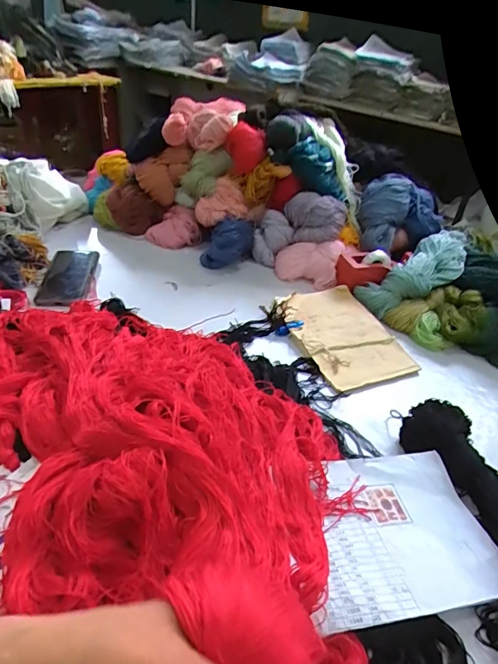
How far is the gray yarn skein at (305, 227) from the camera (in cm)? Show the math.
Opposite edges: (252, 251), (346, 208)
Real span ≈ 19.8 cm
Span in the image = √((346 - 252)² + (251 - 208)²) = 103 px
Focal length ≈ 440 px
Depth = focal length · real span / span in the image = 440 · 19.8 / 103 = 84.6 cm
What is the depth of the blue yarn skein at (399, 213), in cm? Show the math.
Opposite edges: (357, 219), (442, 219)
Real span ≈ 16.1 cm
Span in the image = 442 - 357 = 85 px
Depth = focal length · real span / span in the image = 440 · 16.1 / 85 = 83.3 cm
